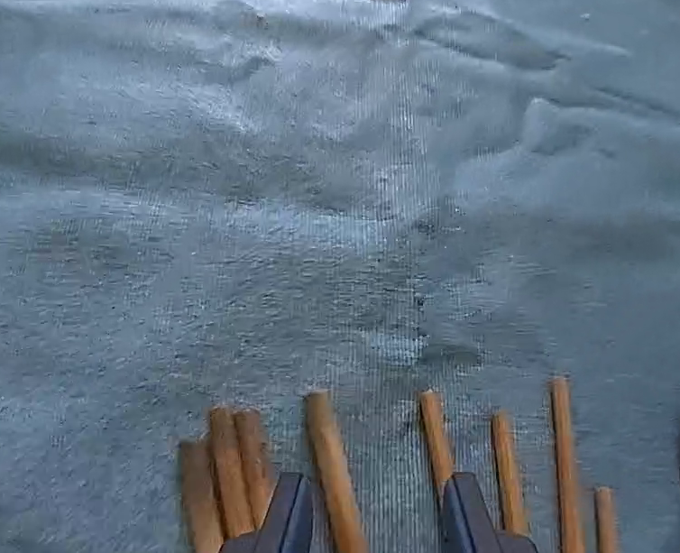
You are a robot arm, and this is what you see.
Q1. Less than 9 inches from the camera: is that where pixel <59, 397> is?
A: No B: Yes
A1. B

Q2. What's the depth of pixel <398, 39> in this frame?
A: 5 inches B: 9 inches
A2. B

Q3. From the viewpoint of this shot, is pixel <300, 117> under 4.2 inches away?
A: No B: Yes
A3. A

Q4. camera to pixel <599, 109> distance pls
A: 9 inches B: 15 inches
A4. A

Q5. How far does the camera sit from pixel <461, 447>?
A: 10 inches B: 6 inches
A5. B

Q6. What's the depth of pixel <345, 411> in this frame?
A: 12 inches B: 6 inches C: 3 inches
A6. B

Q7. What's the as-the-crow-flies distance from pixel <300, 117> to pixel <398, 39>?
A: 6 inches B: 3 inches C: 2 inches D: 4 inches
A7. B

Q8. Depth to pixel <357, 316>, please.
A: 4 inches B: 6 inches
A8. B

